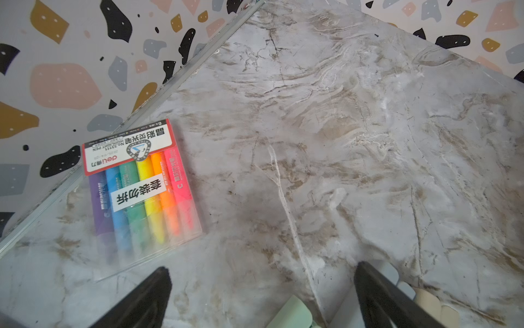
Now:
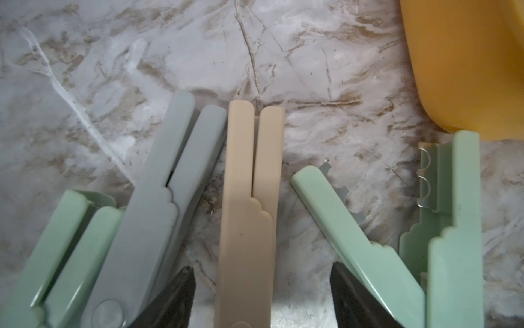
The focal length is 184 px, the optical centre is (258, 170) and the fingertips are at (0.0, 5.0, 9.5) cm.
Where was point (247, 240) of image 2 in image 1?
out of view
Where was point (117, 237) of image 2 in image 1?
out of view
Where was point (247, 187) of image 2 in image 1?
out of view
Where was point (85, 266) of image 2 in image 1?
out of view
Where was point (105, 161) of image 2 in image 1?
[300, 269]
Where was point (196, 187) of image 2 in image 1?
out of view
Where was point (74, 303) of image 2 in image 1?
out of view
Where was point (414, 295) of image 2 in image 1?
out of view
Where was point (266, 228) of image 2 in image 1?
out of view
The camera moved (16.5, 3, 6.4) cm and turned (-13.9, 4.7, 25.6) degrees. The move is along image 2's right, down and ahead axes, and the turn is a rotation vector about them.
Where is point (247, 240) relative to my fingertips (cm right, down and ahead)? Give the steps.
In image 1: out of view, so can't triangulate
Estimated depth ~ 10.0 cm
Right of the camera ~ -0.6 cm
Down from the camera ~ 3.6 cm
From the fingertips = (right, down, depth) - fingertips = (-0.6, 3.6, 10.0) - (0.0, 5.0, 9.5) = (-0.6, -1.4, 0.5) cm
Would closing now pinch that exact spot? maybe
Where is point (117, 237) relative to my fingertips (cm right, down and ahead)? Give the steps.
In image 1: out of view, so can't triangulate
Estimated depth ~ 10.1 cm
Right of the camera ~ -7.8 cm
Down from the camera ~ 3.4 cm
From the fingertips = (right, down, depth) - fingertips = (-7.8, 3.4, 10.1) - (0.0, 5.0, 9.5) = (-7.8, -1.6, 0.6) cm
Would closing now pinch that exact spot? no
